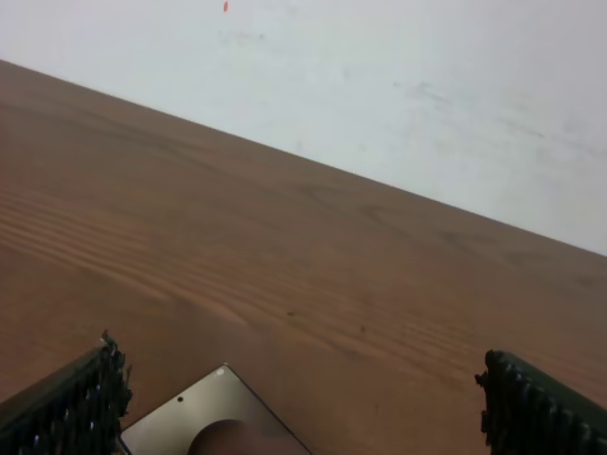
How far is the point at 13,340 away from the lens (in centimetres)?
25.9

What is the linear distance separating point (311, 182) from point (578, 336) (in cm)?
35.8

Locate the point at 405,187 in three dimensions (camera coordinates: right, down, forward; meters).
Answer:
(0.155, -0.061, 0.620)

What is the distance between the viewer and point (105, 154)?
47.1 centimetres

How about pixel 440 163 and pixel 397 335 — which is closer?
pixel 397 335

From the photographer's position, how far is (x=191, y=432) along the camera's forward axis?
0.778ft

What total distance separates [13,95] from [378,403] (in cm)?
56.5

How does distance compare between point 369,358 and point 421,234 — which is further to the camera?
point 421,234

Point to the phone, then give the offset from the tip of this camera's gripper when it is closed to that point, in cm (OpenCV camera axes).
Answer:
(209, 402), offset (-5.9, 7.2, 15.5)

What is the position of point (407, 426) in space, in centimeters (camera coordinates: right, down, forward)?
(7.3, 13.9, 28.3)

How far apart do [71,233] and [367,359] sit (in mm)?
268

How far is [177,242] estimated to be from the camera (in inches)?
14.93

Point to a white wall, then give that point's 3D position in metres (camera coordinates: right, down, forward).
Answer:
(415, 103), at (0.153, -0.171, 0.557)

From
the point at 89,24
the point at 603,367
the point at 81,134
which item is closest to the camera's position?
the point at 603,367

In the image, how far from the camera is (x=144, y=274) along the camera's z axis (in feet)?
1.10

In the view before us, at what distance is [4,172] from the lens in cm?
39.4

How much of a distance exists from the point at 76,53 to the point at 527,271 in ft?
2.25

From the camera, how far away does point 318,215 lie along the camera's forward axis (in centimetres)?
48.8

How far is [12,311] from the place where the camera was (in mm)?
275
